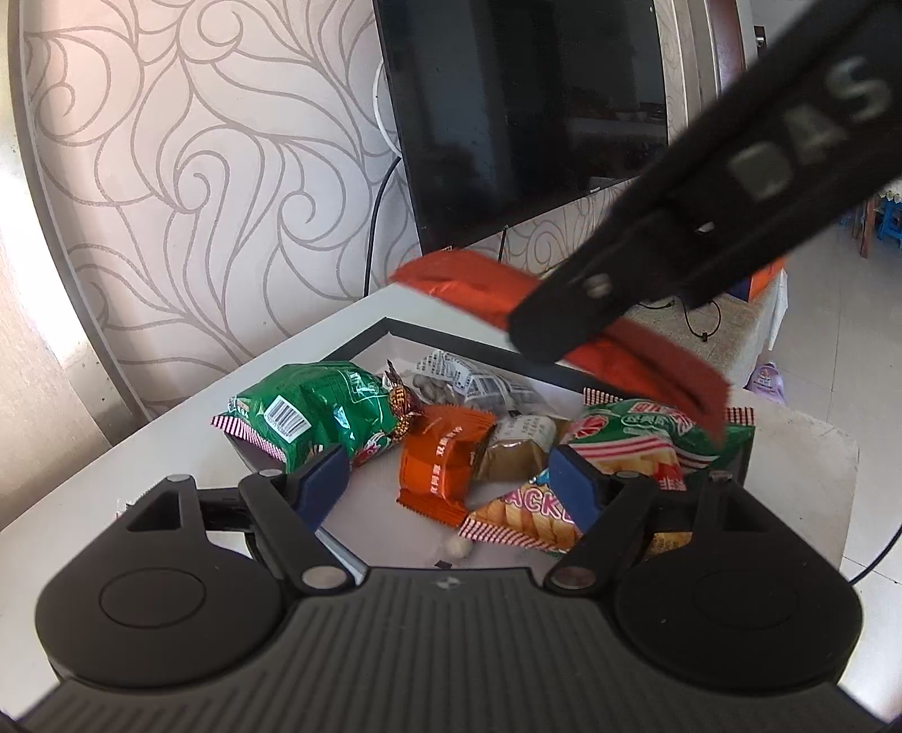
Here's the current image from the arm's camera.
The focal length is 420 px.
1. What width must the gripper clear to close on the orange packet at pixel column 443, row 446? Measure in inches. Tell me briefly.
It's about 1.6 inches across.
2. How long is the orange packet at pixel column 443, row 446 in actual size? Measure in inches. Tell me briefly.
Probably 2.5 inches.
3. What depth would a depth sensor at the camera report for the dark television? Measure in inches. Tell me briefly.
24.3 inches.
